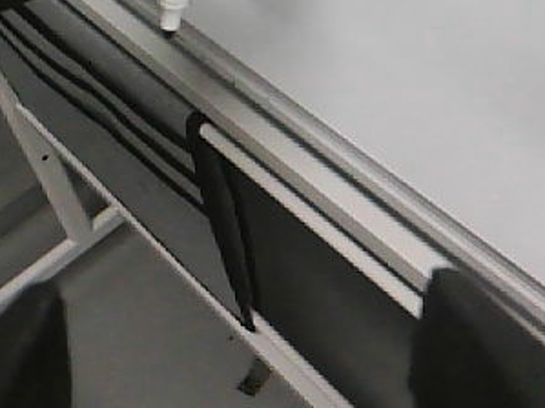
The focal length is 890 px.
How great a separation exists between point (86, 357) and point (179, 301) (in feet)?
0.514

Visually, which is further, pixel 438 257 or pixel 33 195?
pixel 33 195

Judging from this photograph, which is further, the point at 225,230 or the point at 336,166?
the point at 225,230

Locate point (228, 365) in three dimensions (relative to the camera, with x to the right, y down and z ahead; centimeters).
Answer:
(-6.3, 22.7, 130.8)

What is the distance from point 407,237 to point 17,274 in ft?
3.411

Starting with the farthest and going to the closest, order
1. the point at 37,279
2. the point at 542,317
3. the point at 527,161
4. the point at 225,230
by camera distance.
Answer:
the point at 37,279 > the point at 225,230 > the point at 542,317 > the point at 527,161

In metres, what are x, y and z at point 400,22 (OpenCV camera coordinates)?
(0.046, -0.066, 0.319)

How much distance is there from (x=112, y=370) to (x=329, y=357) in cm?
67.5

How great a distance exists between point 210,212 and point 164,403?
698 mm

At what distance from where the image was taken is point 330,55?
372 mm

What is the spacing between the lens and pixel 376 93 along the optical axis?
364mm

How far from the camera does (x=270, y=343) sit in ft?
2.632

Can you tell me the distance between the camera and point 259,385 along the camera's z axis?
1.286 meters

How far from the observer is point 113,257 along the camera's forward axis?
1.429 metres

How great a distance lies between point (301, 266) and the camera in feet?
2.064

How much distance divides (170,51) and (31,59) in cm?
28.3

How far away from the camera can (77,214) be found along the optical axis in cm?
131.0

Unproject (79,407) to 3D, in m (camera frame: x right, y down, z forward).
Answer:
(-0.274, 0.284, 1.304)

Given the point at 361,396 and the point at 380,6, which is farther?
the point at 361,396

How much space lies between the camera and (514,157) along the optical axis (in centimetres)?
31.9

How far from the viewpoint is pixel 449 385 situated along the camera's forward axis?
10.5 centimetres

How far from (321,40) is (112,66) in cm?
29.0

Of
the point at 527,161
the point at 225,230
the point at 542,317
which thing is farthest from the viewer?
the point at 225,230
